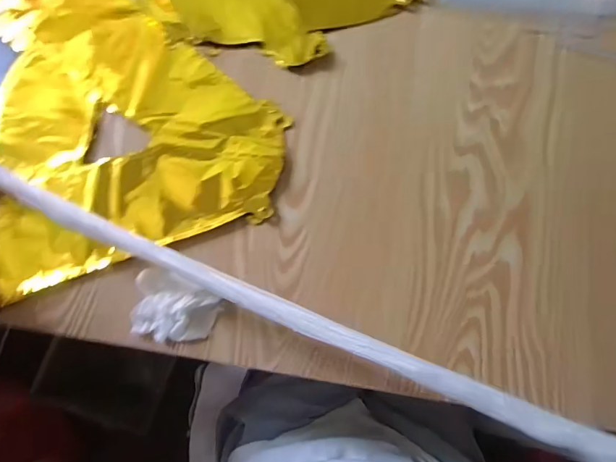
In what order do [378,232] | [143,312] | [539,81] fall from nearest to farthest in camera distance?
[143,312], [378,232], [539,81]

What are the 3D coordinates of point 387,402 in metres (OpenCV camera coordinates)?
(0.104, 0.227, 0.538)

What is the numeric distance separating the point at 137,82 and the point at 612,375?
0.562m

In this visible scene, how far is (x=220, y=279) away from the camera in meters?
0.351

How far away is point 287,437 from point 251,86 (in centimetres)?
41.4

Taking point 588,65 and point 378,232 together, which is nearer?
point 378,232

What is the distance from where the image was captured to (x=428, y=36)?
1.648ft

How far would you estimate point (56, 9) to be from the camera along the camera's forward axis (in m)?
0.476

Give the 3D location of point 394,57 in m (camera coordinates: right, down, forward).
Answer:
(0.093, -0.184, 0.489)

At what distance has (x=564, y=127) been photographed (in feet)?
1.574

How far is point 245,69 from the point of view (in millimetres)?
473

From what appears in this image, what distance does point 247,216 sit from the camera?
16.77 inches

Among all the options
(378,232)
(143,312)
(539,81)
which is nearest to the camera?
(143,312)

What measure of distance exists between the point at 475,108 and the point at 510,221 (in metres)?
0.128

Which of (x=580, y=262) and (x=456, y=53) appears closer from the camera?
(x=580, y=262)

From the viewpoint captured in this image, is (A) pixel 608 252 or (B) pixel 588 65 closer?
(A) pixel 608 252

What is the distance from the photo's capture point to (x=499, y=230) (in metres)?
0.439

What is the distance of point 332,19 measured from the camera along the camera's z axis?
496 mm

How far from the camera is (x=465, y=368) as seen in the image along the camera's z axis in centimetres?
39.6

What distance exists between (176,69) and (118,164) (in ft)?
0.395

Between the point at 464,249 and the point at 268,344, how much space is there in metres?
0.217

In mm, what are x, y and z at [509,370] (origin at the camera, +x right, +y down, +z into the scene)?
(194, 136, 402)

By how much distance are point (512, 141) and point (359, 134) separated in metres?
0.163
